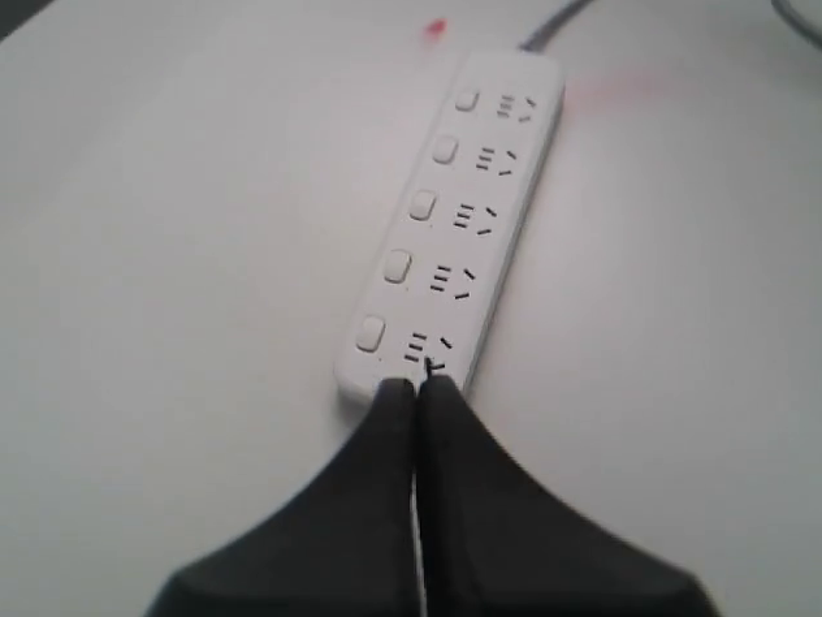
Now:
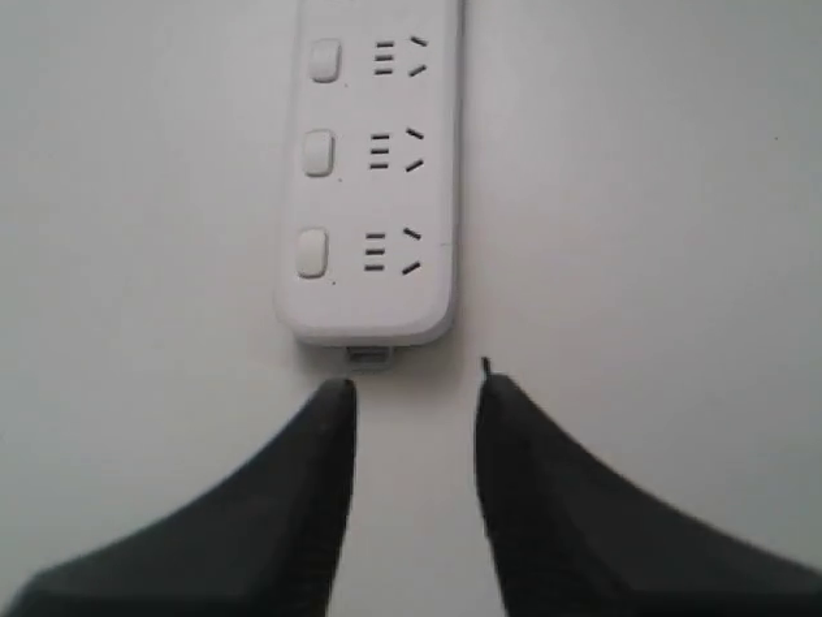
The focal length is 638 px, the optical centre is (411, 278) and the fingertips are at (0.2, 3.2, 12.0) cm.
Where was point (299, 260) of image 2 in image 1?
[360, 336]
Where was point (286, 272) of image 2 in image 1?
[348, 342]
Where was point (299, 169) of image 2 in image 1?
[380, 274]
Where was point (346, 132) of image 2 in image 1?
[422, 257]
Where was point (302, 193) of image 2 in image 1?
[377, 290]
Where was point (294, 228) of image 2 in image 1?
[363, 312]
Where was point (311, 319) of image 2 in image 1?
[356, 379]
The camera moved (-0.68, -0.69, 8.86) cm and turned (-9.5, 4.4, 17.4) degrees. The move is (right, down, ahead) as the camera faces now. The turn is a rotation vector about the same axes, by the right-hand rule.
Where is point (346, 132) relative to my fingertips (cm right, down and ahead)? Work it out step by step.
Same point in image 1: (422, 257)
Lens distortion: small
Without the rotation = (422, 257) rotated by (9.5, -4.4, -17.4) degrees = (350, 156)
Parallax in y = 156 - 132 = 24 px
Pixels from centre = 156 - 278 = -122 px
Depth = (focal length × move down - pixels from centre × move ahead) / parallax = (638 × (-0.69) - (-122) × 8.86) / 24 = (-440.22 - (-1080.92)) / 24 = 640.7 / 24 = 26.7 cm
Right of the camera = (x - centre x) × depth / focal length = (346 - 411) × 26.7 / 638 = -2.7 cm
Down from the camera = (y - centre y) × depth / focal length = (132 - 278) × 26.7 / 638 = -6.1 cm
From the fingertips = (right, down, depth) - fingertips = (-2.7, -6.1, 26.7) - (0.2, 3.2, 12.0) = (-2.9, -9.3, 14.7) cm
Between the fingers? no
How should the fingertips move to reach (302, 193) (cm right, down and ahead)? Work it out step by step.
Same point in image 1: (377, 290)
Lens distortion: small
Without the rotation = (377, 290) rotated by (9.5, -4.4, -17.4) degrees = (317, 202)
Parallax in x = 317 - 302 = 15 px
Pixels from centre = 317 - 411 = -94 px
Depth = (focal length × move right - pixels from centre × move ahead) / parallax = (638 × (-0.68) - (-94) × 8.86) / 15 = (-433.84 - (-832.84)) / 15 = 399 / 15 = 26.6 cm
Right of the camera = (x - centre x) × depth / focal length = (302 - 411) × 26.6 / 638 = -4.5 cm
Down from the camera = (y - centre y) × depth / focal length = (193 - 278) × 26.6 / 638 = -3.5 cm
From the fingertips = (right, down, depth) - fingertips = (-4.5, -3.5, 26.6) - (0.2, 3.2, 12.0) = (-4.7, -6.7, 14.6) cm
Between the fingers? no
